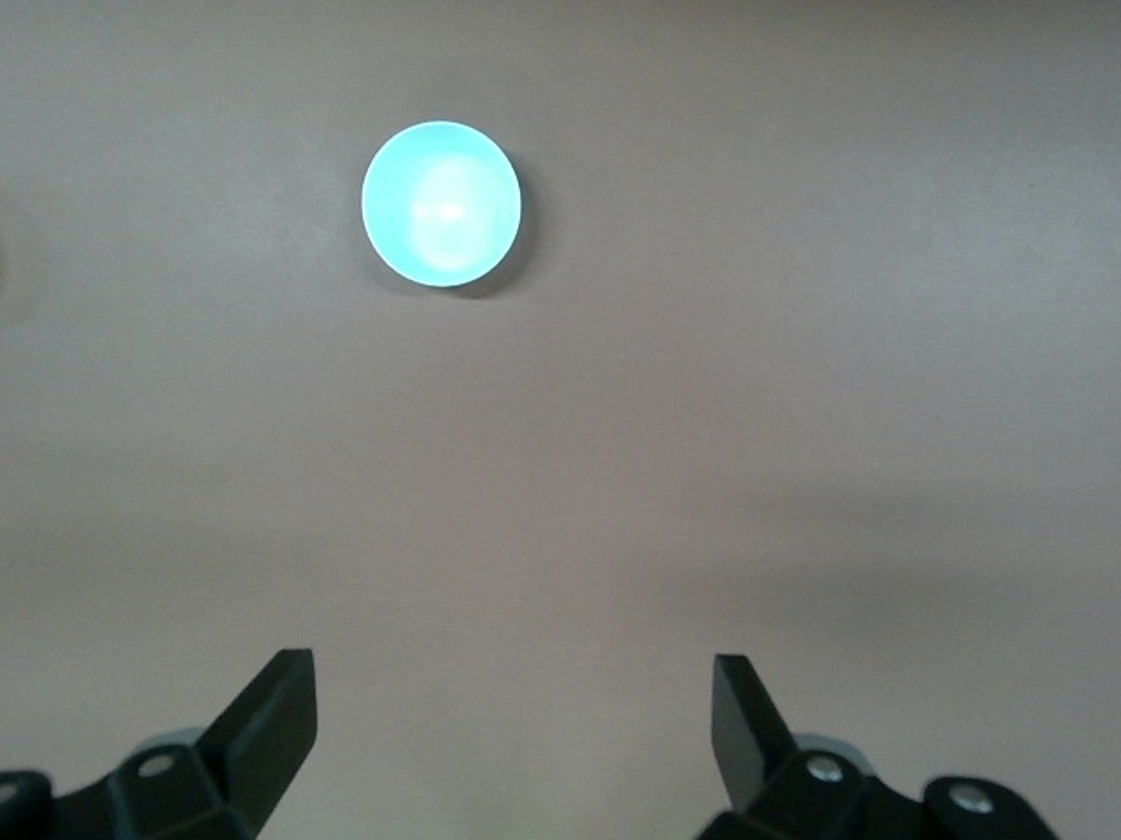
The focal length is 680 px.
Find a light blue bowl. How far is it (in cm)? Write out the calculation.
Pixel: (442, 193)
Endpoints: (441, 121), (441, 286)
Size in the image = 286 - 121 = 165 px
Actual size: about 12.1 cm
Depth = focal length * actual size / size in the image = 680 * 12.1 / 165 = 49.9 cm
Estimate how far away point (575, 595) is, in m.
0.59
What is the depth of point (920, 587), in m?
0.58
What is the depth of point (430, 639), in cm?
60.1
